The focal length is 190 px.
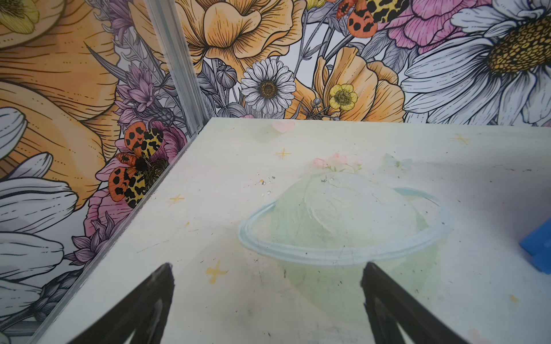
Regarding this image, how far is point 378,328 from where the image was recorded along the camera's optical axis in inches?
3.26

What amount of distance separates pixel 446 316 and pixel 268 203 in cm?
20.9

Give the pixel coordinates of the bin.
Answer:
(538, 247)

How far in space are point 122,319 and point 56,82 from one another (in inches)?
12.24

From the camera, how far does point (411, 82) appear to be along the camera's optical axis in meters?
0.380

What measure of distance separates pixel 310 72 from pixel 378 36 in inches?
5.16

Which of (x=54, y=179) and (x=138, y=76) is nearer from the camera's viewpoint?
(x=54, y=179)

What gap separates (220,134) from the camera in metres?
0.429

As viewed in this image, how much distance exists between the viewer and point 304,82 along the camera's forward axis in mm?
423

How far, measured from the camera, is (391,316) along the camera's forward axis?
7.6 centimetres

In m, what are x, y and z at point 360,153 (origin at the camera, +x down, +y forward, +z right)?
(-0.022, 0.347, 0.164)

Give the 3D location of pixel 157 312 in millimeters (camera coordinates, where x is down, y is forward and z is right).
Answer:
(59, 83, -48)

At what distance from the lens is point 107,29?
0.291 metres

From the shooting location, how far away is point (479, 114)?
15.35 inches

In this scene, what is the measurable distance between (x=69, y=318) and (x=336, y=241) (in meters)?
0.295

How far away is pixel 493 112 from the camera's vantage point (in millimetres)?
383

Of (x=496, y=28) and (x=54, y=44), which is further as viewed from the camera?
(x=496, y=28)

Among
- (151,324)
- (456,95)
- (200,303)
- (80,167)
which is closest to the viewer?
(151,324)
